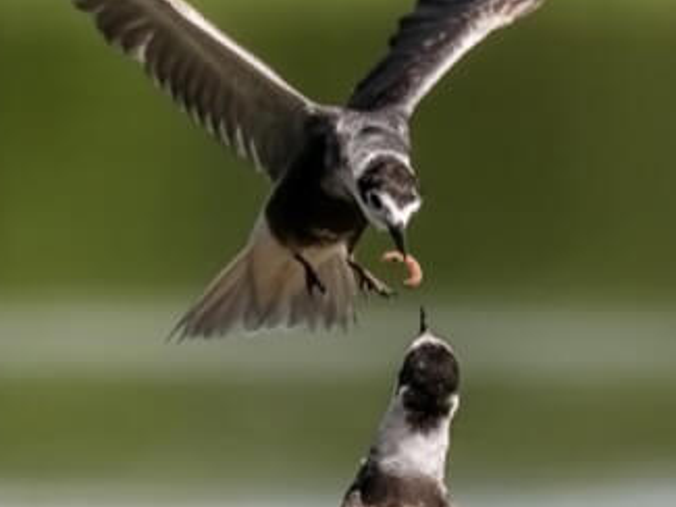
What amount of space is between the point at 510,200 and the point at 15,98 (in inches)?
498

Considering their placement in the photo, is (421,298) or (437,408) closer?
(437,408)

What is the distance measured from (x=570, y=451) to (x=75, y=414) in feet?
7.73

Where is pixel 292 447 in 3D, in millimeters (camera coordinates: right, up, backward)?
(-162, -689, -19684)

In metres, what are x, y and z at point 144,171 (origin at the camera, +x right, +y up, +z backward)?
(-1.25, 0.53, -35.98)

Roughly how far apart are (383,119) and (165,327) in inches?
397

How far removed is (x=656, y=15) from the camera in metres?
64.3

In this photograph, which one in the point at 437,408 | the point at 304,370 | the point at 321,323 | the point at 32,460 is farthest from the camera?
the point at 304,370

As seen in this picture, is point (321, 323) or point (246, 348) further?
point (246, 348)

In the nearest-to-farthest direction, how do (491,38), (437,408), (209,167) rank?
(437,408) < (209,167) < (491,38)

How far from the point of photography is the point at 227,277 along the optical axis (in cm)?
1506

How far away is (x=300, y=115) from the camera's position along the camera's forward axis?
15.0 meters

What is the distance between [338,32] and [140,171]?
18468 mm

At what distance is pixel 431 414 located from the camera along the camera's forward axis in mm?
12742

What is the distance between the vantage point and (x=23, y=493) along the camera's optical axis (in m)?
18.2

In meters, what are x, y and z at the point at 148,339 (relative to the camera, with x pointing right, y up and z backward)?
(-0.82, -0.37, -24.04)

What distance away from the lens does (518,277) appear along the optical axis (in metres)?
27.2

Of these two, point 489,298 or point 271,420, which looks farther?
point 489,298

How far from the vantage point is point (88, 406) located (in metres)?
21.3

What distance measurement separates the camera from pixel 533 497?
18.0 meters

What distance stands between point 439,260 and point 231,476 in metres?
9.30

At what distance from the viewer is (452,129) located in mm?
40732

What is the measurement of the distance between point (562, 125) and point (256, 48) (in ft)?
27.2
